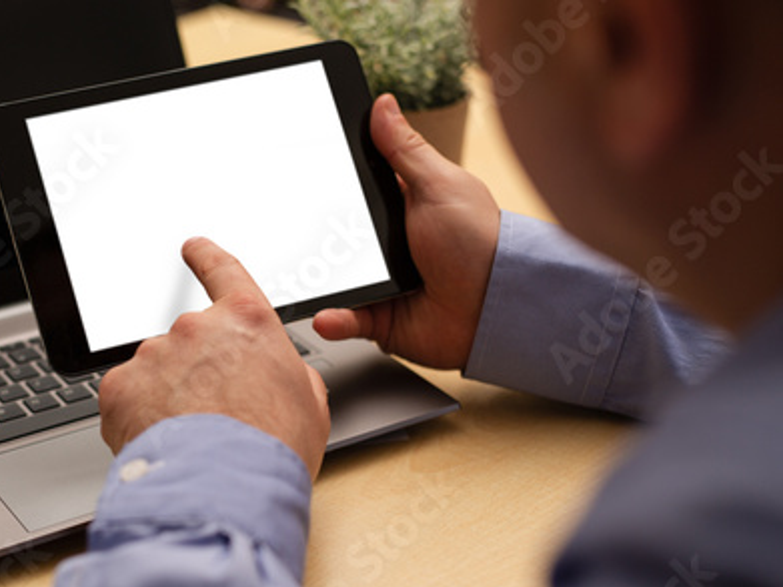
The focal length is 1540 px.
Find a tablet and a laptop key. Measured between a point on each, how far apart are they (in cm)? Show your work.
Tablet: pixel (195, 183), depth ≈ 86.0 cm
Laptop key: pixel (15, 429), depth ≈ 85.2 cm
Difference across the image ≈ 16.9 cm
Depth difference = 86.0 - 85.2 = 0.8 cm
Straight-line distance = sqrt(difference across the image^2 + depth difference^2) = sqrt(16.9^2 + 0.8^2) = 16.9 cm
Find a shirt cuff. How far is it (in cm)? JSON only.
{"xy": [209, 485], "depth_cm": 68.7}
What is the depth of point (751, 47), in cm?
52.9
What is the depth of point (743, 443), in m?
0.530
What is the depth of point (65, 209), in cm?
83.6
